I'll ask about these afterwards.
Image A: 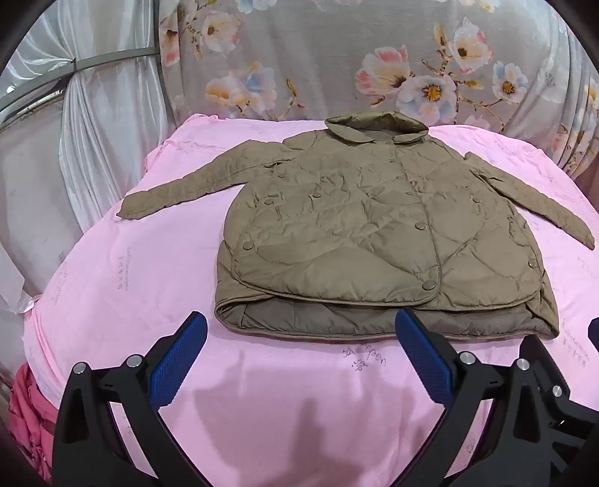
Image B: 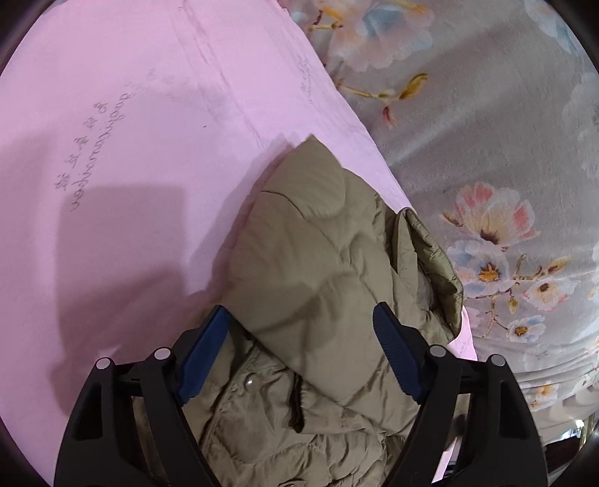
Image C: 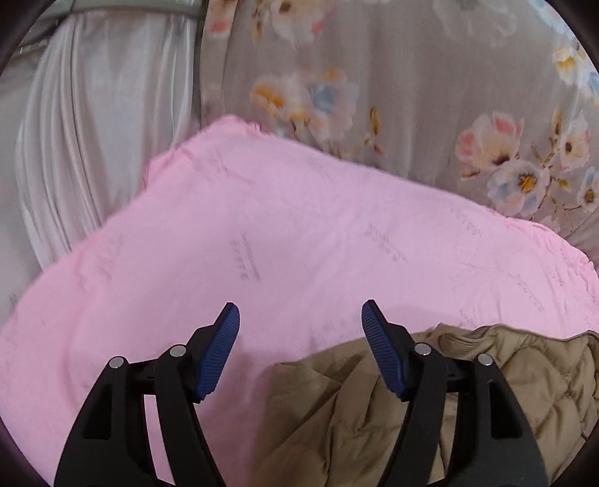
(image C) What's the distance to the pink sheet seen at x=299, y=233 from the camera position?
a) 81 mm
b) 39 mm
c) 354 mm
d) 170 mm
c
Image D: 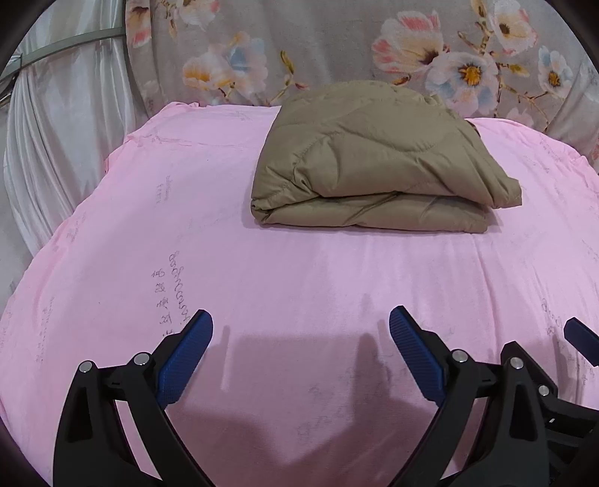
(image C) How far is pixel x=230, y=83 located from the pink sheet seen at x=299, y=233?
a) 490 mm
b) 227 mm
a
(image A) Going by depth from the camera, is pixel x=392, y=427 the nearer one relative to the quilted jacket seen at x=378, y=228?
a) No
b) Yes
b
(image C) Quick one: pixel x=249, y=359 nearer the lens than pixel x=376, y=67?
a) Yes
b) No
a
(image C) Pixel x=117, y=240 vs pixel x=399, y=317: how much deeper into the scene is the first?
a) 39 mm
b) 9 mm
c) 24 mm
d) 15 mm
a
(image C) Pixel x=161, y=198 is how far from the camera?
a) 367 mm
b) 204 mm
a
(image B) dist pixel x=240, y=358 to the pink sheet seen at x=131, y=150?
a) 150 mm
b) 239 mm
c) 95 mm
a
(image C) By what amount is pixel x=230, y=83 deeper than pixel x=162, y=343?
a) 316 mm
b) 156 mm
a
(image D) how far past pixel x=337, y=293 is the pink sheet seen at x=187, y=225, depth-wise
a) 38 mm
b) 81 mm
b
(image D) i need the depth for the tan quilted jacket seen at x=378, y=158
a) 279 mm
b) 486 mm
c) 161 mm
c
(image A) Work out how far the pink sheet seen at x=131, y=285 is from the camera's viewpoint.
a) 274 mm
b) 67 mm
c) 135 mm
a
